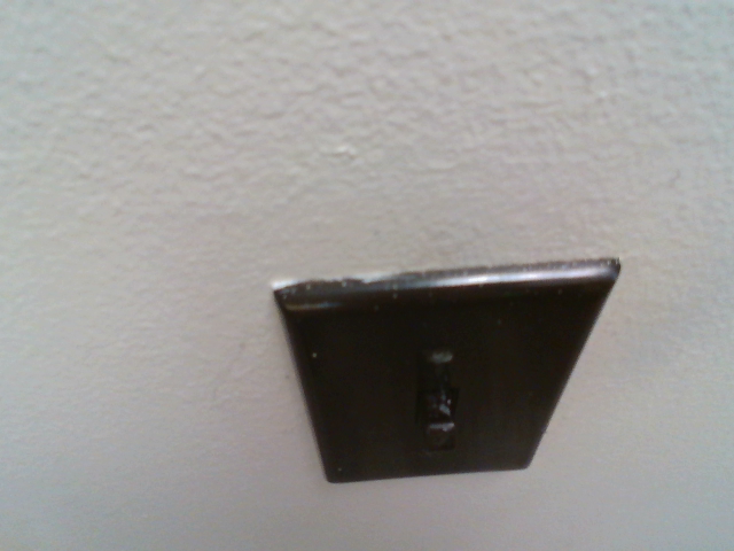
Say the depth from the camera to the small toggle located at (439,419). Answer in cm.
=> Approximately 16.9 cm
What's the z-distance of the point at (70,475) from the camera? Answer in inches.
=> Approximately 7.8 in
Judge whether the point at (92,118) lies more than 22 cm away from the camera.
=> No
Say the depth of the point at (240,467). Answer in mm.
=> Approximately 201 mm
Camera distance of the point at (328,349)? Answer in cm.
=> Approximately 14.8 cm
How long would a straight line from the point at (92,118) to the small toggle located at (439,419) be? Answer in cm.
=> Approximately 10.4 cm
